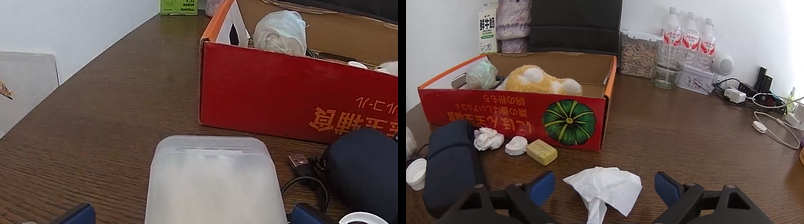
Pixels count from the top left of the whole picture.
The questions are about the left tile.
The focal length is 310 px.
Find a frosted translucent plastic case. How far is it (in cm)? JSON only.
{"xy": [215, 213], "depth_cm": 12.5}
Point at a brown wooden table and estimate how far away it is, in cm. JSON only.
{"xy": [114, 109], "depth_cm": 26.2}
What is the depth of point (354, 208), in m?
0.16
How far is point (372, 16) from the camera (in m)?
0.45
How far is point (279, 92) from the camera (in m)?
0.21
